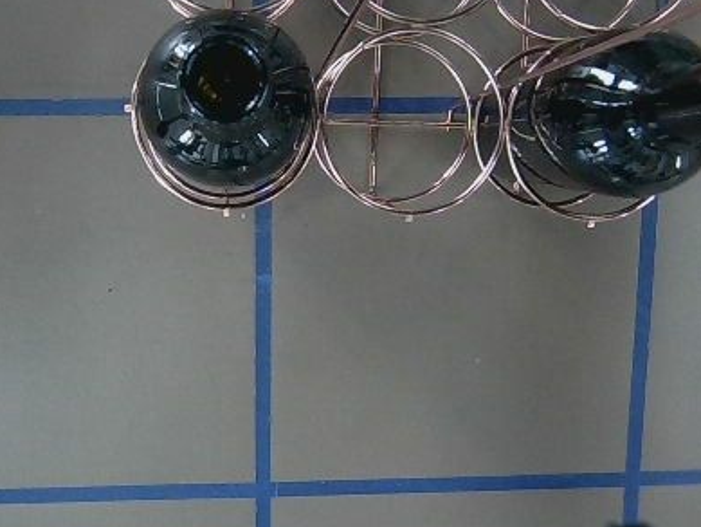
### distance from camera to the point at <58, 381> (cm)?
50.2 cm

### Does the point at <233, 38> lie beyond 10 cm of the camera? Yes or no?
yes

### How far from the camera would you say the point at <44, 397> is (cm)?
50.3 cm

